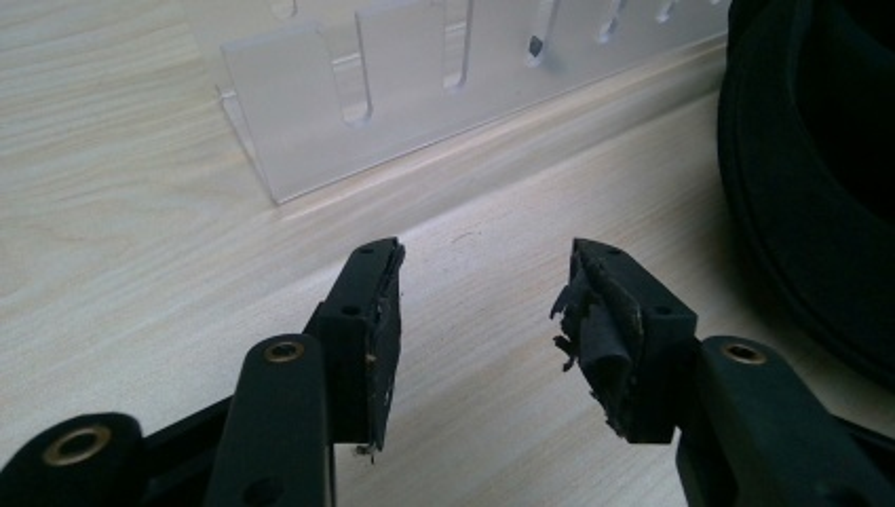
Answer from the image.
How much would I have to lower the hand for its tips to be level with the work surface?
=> 49 mm.
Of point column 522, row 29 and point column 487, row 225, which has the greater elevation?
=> Point column 522, row 29.
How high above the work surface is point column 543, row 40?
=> 39 mm.
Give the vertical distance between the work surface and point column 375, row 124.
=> 25 mm.
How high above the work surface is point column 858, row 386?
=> 0 mm.
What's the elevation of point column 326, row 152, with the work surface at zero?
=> 20 mm.
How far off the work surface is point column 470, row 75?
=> 33 mm.
